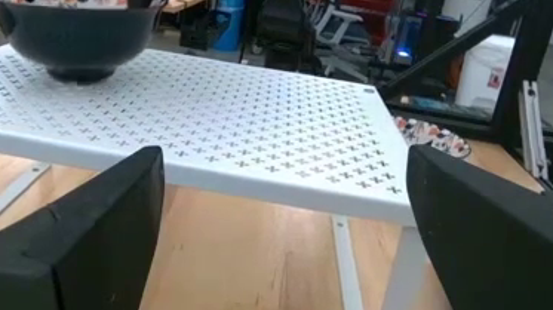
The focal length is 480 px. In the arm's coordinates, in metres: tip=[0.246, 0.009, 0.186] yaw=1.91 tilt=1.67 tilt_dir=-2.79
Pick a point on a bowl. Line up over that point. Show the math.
Bowl: at (80, 40)
Spot straight below the gripper: below the picture
Error right in the picture ≈ -0.112 m
Error up in the picture ≈ 0.194 m
Picture right, in the arm's axes = (cos(yaw), sin(yaw)) = (cos(1.91), sin(1.91)) = (-0.333, 0.943)
Picture up, in the arm's axes = (-sin(yaw), cos(yaw)) = (-0.943, -0.333)
Move = error right * picture right + error up * picture up = -0.112 * (-0.333, 0.943) + 0.194 * (-0.943, -0.333) = (-0.146, -0.170) m
Goal = tip + move = (0.246, 0.009) + (-0.146, -0.170) = (0.100, -0.161) m
Length of the move = sqrt((-0.146)^2 + (-0.170)^2) = 0.224 m
Lined up before moving (within 0.02 m)? 0.224 >= 0.02, so no
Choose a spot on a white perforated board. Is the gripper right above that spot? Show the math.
White perforated board: at (275, 135)
Spot straight below the gripper: below the picture
Error right in the picture ≈ 0.016 m
Error up in the picture ≈ 0.175 m
Picture right, in the arm's axes = (cos(yaw), sin(yaw)) = (cos(1.91), sin(1.91)) = (-0.333, 0.943)
Picture up, in the arm's axes = (-sin(yaw), cos(yaw)) = (-0.943, -0.333)
Move = error right * picture right + error up * picture up = 0.016 * (-0.333, 0.943) + 0.175 * (-0.943, -0.333) = (-0.170, -0.043) m
Goal = tip + move = (0.246, 0.009) + (-0.170, -0.043) = (0.076, -0.034) m
Length of the move = sqrt((-0.170)^2 + (-0.043)^2) = 0.175 m
Lined up (within 0.02 m)? 0.175 >= 0.02, so no
